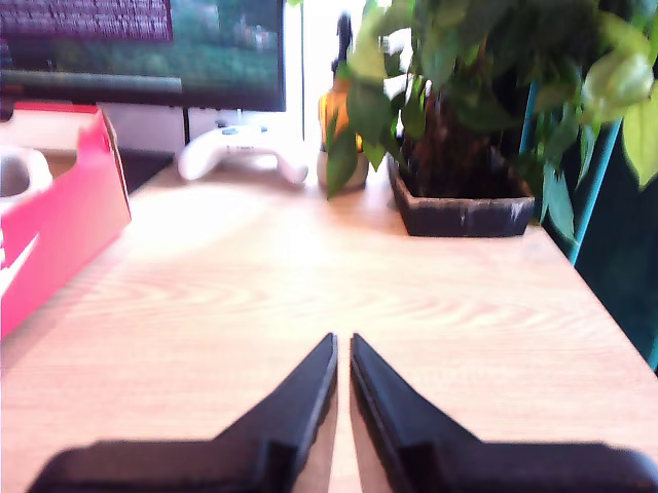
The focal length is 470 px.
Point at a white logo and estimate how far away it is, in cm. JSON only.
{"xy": [7, 272], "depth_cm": 30.9}
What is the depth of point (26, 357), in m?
0.307
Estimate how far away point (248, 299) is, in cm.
36.6
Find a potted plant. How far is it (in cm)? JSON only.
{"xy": [586, 61], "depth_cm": 38.4}
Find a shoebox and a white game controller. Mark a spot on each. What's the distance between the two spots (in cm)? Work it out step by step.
Shoebox: pixel (58, 223), depth ≈ 35.4 cm
White game controller: pixel (204, 153), depth ≈ 56.5 cm
Offset across the image ≈ 10.8 cm
Depth offset = 56.5 - 35.4 = 21.1 cm
Straight-line distance = √(offset across the image² + depth offset²) = √(10.8² + 21.1²) = 23.7 cm
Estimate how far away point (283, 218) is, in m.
0.485
